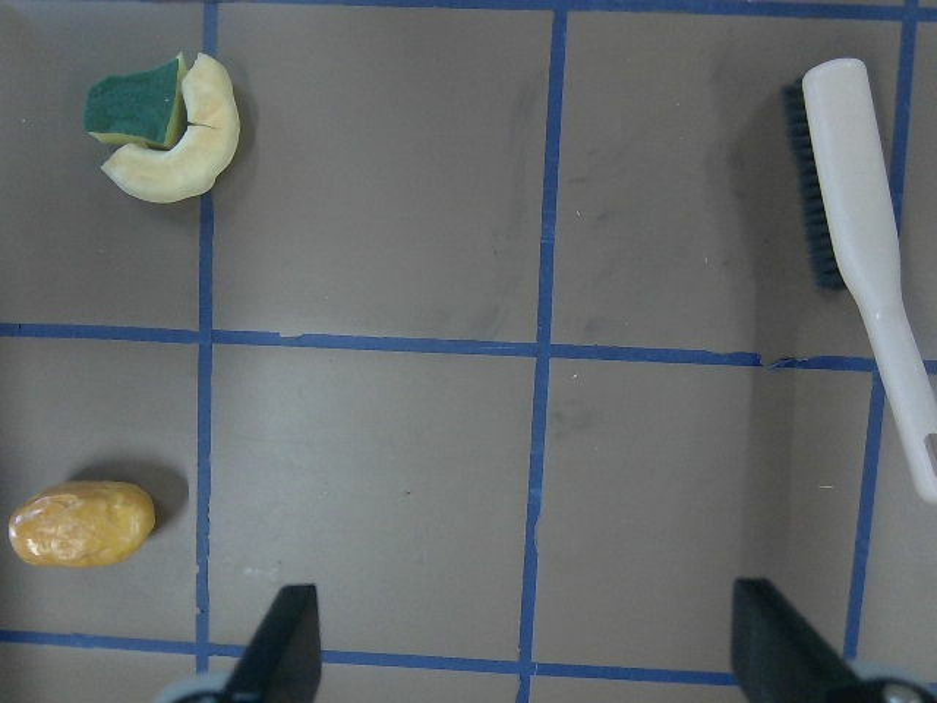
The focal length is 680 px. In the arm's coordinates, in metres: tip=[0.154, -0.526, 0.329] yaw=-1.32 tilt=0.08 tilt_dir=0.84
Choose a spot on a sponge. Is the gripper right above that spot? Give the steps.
Sponge: at (135, 109)
Spot straight below the gripper: (509, 417)
Error right in the picture ≈ -0.246 m
Error up in the picture ≈ 0.215 m
Picture right, in the arm's axes = (cos(yaw), sin(yaw)) = (cos(-1.32), sin(-1.32)) = (0.248, -0.969)
Picture up, in the arm's axes = (-sin(yaw), cos(yaw)) = (0.969, 0.248)
Move = error right · picture right + error up · picture up = -0.246 · (0.248, -0.969) + 0.215 · (0.969, 0.248) = (0.147, 0.292) m
New position = tip + move = (0.154, -0.526) + (0.147, 0.292) = (0.301, -0.234) m
Distance to move = √(0.147² + 0.292²) = 0.327 m
Lined up (within 0.02 m)? 0.327 ≥ 0.02, so no
